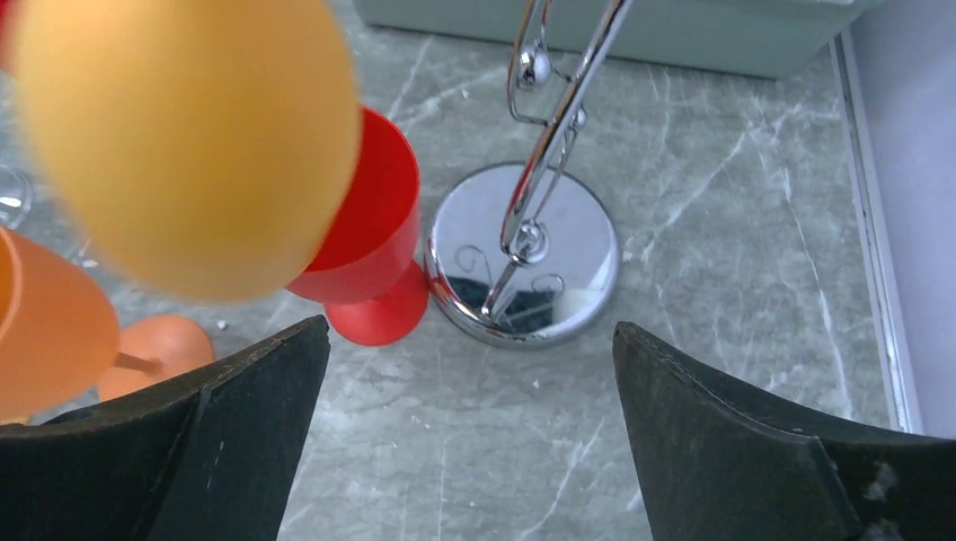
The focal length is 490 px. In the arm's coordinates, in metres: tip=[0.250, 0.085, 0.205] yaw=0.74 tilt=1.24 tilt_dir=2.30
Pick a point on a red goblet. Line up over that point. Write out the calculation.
Red goblet: pixel (363, 276)
Going straight down, the gripper lands at: (470, 399)
Error right in the picture ≈ -0.047 m
Error up in the picture ≈ 0.039 m
Picture right, in the arm's axes = (cos(yaw), sin(yaw)) = (cos(0.74), sin(0.74)) = (0.738, 0.674)
Picture up, in the arm's axes = (-sin(yaw), cos(yaw)) = (-0.674, 0.738)
Move = error right * picture right + error up * picture up = -0.047 * (0.738, 0.674) + 0.039 * (-0.674, 0.738) = (-0.061, -0.003) m
New position = tip + move = (0.250, 0.085) + (-0.061, -0.003) = (0.189, 0.082) m
Length of the move = sqrt((-0.061)^2 + (-0.003)^2) = 0.061 m
Already lined up (within 0.02 m)? 0.061 >= 0.02, so no
